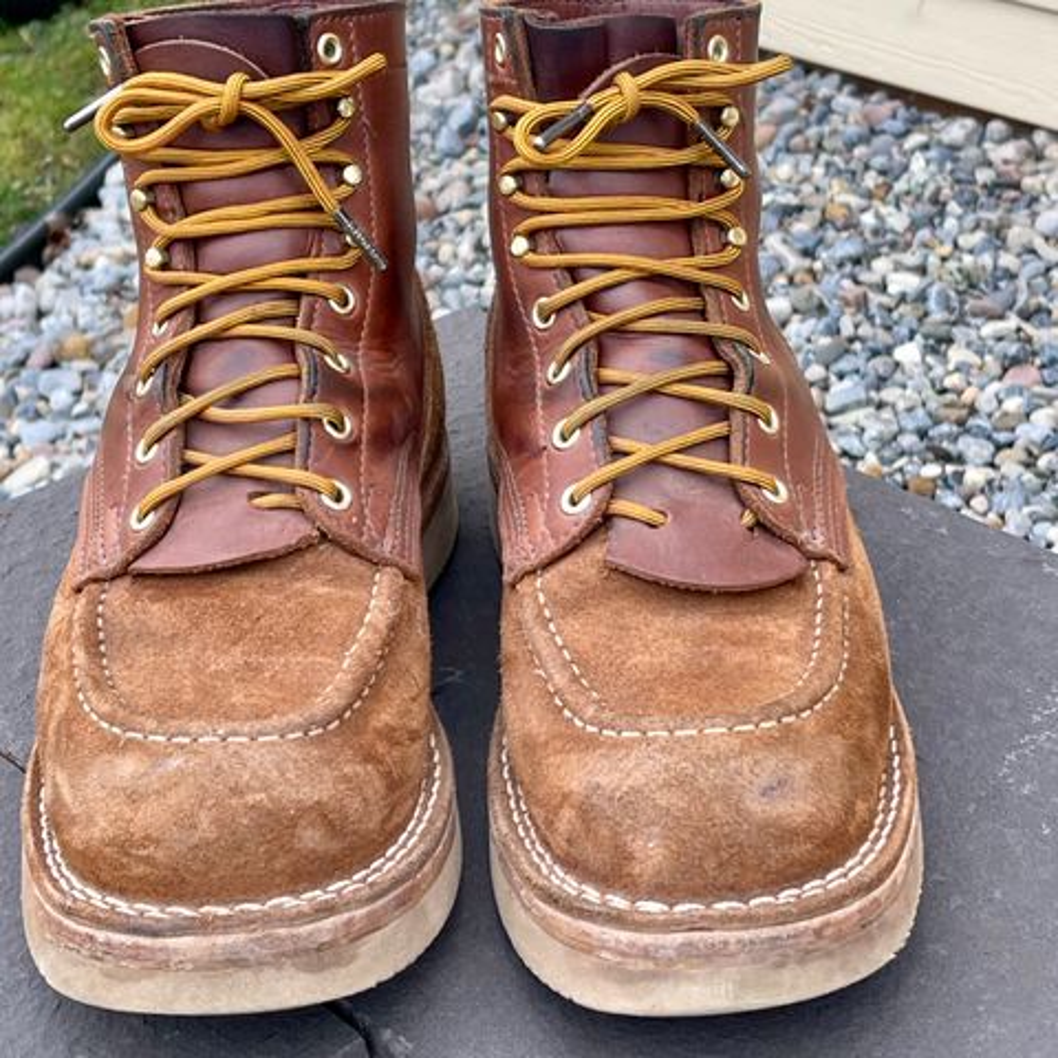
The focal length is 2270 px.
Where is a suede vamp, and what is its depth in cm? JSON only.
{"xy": [699, 741], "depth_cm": 60.5}
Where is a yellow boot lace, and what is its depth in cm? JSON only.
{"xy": [611, 270], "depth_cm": 68.4}
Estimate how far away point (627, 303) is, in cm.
68.3
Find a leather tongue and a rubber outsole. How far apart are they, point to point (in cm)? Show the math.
Leather tongue: pixel (651, 417), depth ≈ 66.7 cm
Rubber outsole: pixel (265, 948), depth ≈ 59.7 cm
Difference across the image ≈ 17.8 cm
Depth difference = 66.7 - 59.7 = 7.0 cm
Straight-line distance = √(difference across the image² + depth difference²) = √(17.8² + 7.0²) = 19.1 cm
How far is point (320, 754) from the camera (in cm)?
61.1
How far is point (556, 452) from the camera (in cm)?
67.8
